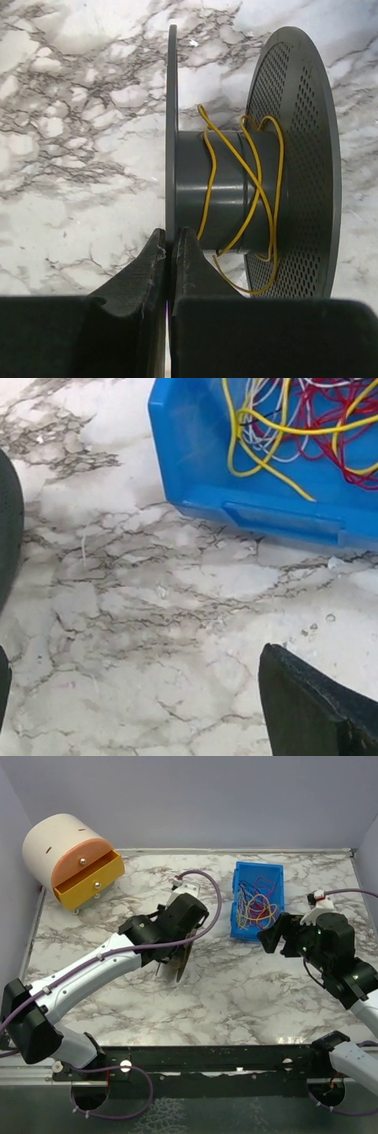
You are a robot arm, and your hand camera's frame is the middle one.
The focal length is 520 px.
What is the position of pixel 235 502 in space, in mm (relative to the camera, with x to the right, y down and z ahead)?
(28, -39, 323)

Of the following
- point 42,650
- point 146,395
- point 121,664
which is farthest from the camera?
point 146,395

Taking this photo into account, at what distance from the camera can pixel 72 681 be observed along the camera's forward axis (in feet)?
1.284

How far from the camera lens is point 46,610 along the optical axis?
0.415 m

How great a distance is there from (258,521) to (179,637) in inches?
3.95

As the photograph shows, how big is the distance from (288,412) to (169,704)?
22.1 cm

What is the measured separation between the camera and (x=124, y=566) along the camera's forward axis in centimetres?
40.1

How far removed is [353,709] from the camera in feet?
0.309

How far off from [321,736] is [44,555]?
1.204ft

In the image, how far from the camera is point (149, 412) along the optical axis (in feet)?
0.968

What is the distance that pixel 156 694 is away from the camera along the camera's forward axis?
366mm

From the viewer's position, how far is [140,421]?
431 millimetres

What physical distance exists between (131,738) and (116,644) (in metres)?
0.070

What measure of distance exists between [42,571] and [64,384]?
17.6 cm

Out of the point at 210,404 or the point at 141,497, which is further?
the point at 141,497

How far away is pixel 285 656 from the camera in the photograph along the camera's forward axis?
0.424 ft

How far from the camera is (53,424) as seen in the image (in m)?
0.462

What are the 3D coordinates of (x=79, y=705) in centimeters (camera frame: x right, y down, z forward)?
(-8.4, 10.5, 38.4)

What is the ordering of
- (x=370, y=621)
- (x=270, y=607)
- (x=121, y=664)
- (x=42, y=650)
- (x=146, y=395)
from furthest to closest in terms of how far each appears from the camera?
(x=146, y=395) → (x=42, y=650) → (x=121, y=664) → (x=270, y=607) → (x=370, y=621)

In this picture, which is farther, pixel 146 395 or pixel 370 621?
pixel 146 395

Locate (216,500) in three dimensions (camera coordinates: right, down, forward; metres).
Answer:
(0.016, -0.041, 0.327)

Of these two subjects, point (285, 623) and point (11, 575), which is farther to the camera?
point (11, 575)

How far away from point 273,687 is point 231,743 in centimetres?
22.6
